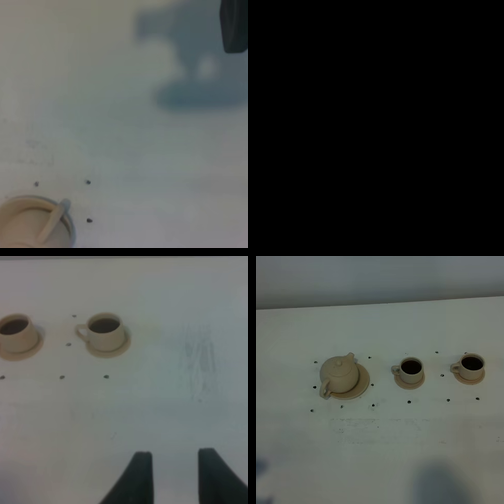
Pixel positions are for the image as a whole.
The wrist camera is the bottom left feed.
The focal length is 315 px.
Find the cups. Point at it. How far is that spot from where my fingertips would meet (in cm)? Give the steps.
Where the fingertips would meet: at (172, 465), depth ≈ 12.0 cm
Cups: at (16, 334), depth ≈ 47.3 cm
Ahead = object depth - fingertip depth = 47.3 - 12.0 = 35.3 cm
Right of the fingertips ≈ -21.8 cm
Down from the fingertips ≈ -10.5 cm
Straight-line distance = √(ahead² + right² + down²) = √(35.3² + (-21.8)² + (-10.5)²) = 42.8 cm
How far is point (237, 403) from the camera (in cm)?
43.3
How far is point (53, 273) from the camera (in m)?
0.671
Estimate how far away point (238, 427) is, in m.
0.408
